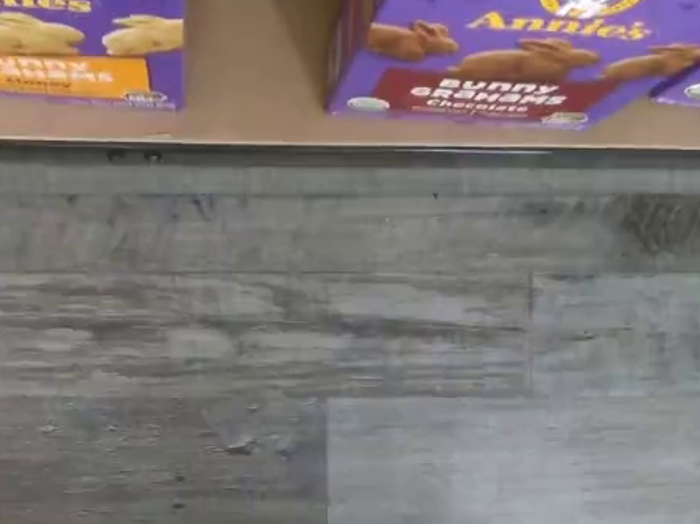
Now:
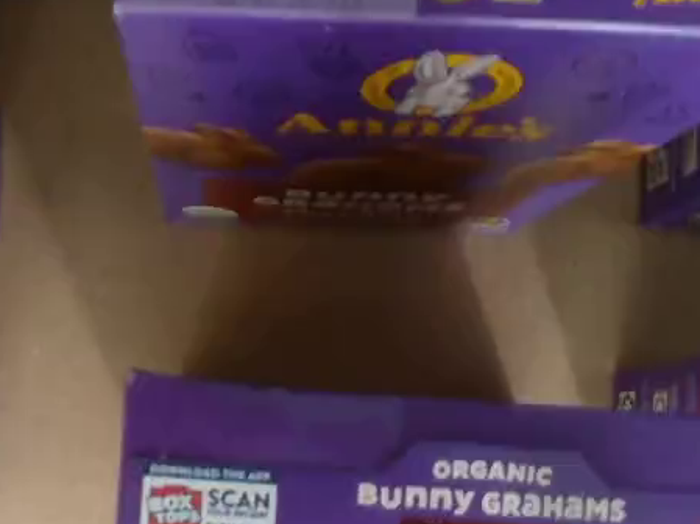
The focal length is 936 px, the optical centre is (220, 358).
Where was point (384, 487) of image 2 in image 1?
out of view
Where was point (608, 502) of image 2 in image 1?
out of view
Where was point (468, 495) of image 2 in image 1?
out of view
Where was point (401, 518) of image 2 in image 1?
out of view
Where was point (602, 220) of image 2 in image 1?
out of view
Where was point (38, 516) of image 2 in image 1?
[227, 123]
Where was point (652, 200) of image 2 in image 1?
out of view
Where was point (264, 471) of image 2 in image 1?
out of view
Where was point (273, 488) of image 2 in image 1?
out of view
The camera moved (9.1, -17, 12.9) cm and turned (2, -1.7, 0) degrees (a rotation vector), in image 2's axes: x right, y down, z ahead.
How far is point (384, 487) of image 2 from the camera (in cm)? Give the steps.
Match in image 1: out of view, so can't triangulate
Depth by eye ≈ 17.0 cm
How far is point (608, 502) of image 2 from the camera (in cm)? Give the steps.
Match in image 1: out of view, so can't triangulate
Depth by eye ≈ 17.1 cm
